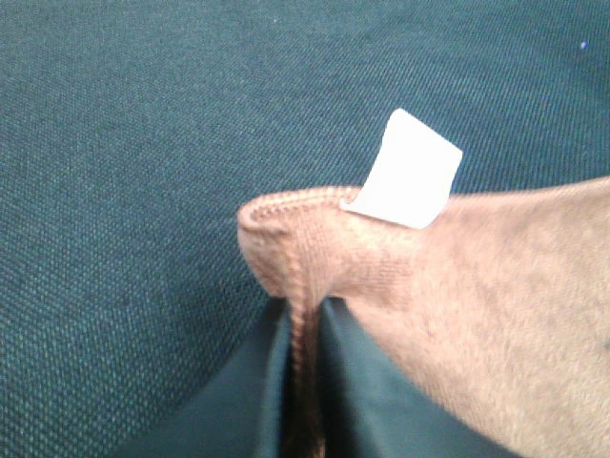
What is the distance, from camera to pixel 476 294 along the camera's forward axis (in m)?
0.154

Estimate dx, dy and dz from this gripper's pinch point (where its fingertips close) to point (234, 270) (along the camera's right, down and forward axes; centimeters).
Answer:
(-2.4, -0.9, 4.8)

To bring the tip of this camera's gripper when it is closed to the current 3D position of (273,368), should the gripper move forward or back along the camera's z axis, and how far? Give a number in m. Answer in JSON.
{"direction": "back", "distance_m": 0.034}

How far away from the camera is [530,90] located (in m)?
0.229

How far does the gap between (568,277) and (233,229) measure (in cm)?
11.8

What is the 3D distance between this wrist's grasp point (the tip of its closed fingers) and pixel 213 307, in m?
0.049

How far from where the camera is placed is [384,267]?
15.6 cm

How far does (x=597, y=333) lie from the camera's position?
146mm

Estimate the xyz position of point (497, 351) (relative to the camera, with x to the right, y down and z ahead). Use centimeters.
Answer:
(5.8, 4.3, 14.3)

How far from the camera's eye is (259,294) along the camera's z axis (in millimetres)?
163

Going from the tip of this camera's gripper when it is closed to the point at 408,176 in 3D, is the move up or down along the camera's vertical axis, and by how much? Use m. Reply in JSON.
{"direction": "up", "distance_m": 0.044}

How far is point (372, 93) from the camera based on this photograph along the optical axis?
228 mm

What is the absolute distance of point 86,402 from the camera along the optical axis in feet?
0.462

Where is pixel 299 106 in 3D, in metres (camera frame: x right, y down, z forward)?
(-0.002, -0.048, 0.223)

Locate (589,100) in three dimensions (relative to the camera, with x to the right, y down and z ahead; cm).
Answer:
(13.5, -5.1, 22.5)

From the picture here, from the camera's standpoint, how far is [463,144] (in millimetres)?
206

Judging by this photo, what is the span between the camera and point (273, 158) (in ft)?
0.665

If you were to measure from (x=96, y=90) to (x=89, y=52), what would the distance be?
1.27 inches

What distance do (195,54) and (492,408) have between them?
0.206 metres

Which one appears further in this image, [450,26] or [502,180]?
[450,26]

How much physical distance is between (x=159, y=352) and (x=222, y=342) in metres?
0.020

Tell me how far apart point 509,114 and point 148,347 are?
182 mm

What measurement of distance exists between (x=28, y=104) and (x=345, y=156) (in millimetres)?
149

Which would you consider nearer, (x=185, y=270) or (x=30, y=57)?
(x=185, y=270)

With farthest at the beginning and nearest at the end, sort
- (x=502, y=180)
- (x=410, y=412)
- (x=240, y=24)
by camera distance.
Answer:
(x=240, y=24) → (x=502, y=180) → (x=410, y=412)

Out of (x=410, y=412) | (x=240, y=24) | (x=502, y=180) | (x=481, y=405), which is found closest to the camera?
(x=410, y=412)

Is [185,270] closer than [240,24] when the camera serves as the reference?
Yes
